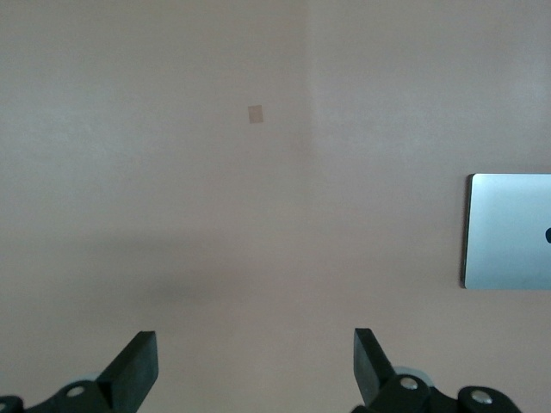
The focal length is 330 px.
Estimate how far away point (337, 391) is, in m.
0.63
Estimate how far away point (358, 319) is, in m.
0.62
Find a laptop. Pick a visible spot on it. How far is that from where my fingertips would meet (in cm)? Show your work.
Where the fingertips would meet: at (257, 336), depth ≈ 16.4 cm
Laptop: at (508, 218), depth ≈ 59.1 cm
Ahead = object depth − fingertip depth = 59.1 − 16.4 = 42.7 cm
Right of the fingertips ≈ 42.2 cm
Down from the fingertips ≈ -4.7 cm
Total distance = √(ahead² + right² + down²) = √(42.7² + 42.2² + (-4.7)²) = 60.2 cm
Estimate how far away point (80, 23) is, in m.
0.56
